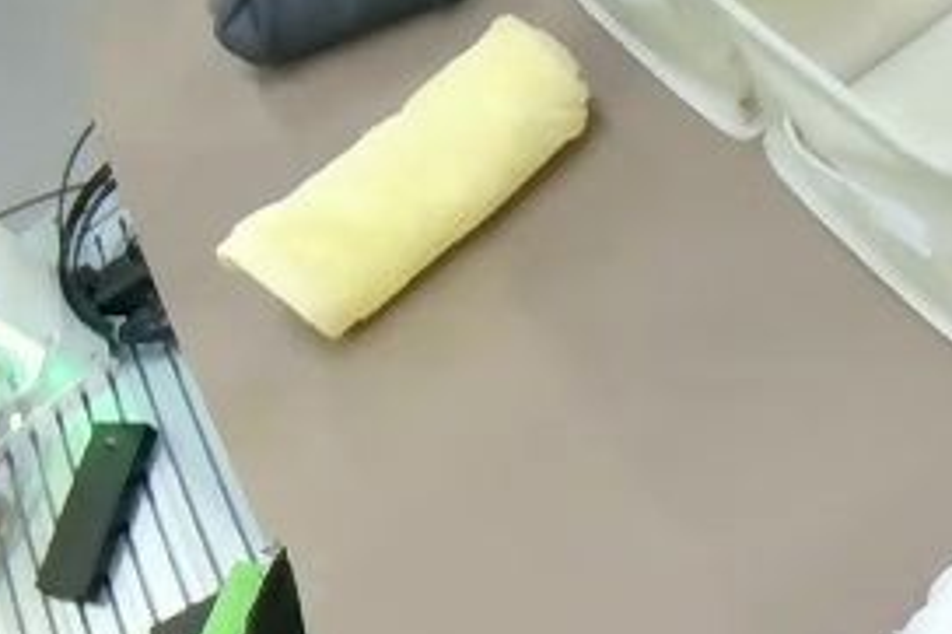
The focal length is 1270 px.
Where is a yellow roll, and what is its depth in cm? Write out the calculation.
Location: (425, 176)
Edge pixels: (275, 294), (572, 60)
Apparent size = √((572 − 275)² + (294 − 60)²) = 378 px
Actual size ≈ 21.7 cm
Depth = focal length × actual size / apparent size = 1270 × 21.7 / 378 = 72.9 cm
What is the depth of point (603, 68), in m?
0.797
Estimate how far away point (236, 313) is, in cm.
78.6
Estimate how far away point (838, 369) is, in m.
0.611
